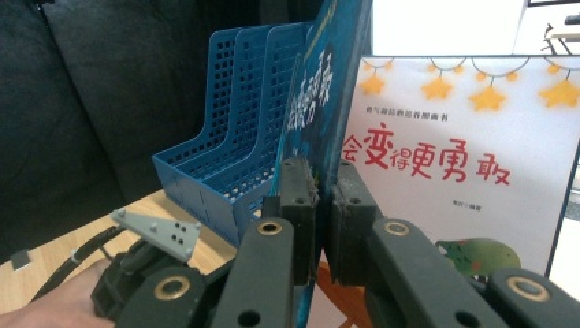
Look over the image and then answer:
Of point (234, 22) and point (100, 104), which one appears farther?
point (234, 22)

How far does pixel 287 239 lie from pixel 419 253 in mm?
28

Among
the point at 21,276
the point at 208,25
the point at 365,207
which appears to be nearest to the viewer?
the point at 365,207

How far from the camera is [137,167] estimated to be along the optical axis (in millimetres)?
1251

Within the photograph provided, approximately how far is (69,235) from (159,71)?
877 millimetres

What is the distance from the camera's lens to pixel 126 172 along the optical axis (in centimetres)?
122.4

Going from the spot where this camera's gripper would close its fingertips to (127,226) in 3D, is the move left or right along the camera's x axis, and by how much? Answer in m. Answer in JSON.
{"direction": "left", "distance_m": 0.132}

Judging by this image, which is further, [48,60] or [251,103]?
[48,60]

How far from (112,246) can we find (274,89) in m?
0.36

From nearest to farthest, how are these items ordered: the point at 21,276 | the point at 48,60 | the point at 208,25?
the point at 21,276
the point at 48,60
the point at 208,25

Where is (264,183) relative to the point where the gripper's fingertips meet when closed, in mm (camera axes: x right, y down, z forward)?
(-43, 21, 295)

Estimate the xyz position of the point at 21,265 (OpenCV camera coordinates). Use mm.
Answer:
(-407, 155, 449)

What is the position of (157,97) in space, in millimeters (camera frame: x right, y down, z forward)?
(-545, -274, 1230)

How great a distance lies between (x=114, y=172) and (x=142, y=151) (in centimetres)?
13.9

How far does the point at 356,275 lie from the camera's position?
0.08 metres

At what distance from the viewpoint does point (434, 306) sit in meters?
0.05

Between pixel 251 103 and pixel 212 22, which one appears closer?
pixel 251 103

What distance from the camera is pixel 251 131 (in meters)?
0.58

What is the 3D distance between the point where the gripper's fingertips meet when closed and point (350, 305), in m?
0.25

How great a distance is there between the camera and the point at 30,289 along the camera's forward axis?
0.40 metres

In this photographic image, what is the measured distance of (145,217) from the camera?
0.24 metres

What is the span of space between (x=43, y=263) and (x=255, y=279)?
0.56 metres

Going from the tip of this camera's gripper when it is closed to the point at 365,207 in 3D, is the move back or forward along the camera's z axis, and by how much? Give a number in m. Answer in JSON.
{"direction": "back", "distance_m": 0.037}

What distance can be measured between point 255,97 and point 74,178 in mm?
912

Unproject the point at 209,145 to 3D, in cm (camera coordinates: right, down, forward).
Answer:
(-16.7, -3.8, 62.5)

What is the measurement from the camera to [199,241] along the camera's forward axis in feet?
1.48

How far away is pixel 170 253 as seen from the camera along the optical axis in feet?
0.80
